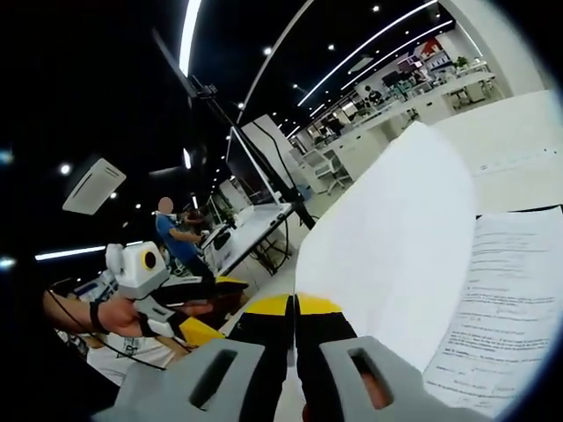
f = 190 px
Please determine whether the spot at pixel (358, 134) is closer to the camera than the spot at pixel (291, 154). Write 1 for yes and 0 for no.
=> 1
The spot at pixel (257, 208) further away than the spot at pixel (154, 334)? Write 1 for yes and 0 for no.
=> 1
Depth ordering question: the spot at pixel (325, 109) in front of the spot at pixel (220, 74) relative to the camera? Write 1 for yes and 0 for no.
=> 0
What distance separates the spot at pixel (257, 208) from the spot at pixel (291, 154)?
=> The distance is about 332 centimetres.
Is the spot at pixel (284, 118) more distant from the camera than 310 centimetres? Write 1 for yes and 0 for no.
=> 1
